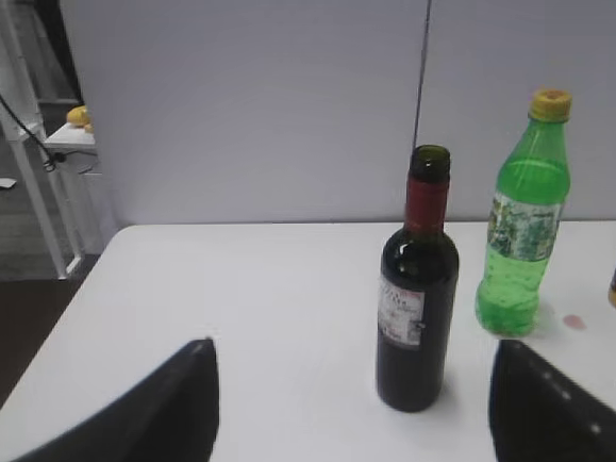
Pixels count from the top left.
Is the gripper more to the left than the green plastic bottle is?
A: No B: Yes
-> B
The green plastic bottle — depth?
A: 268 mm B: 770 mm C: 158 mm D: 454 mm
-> D
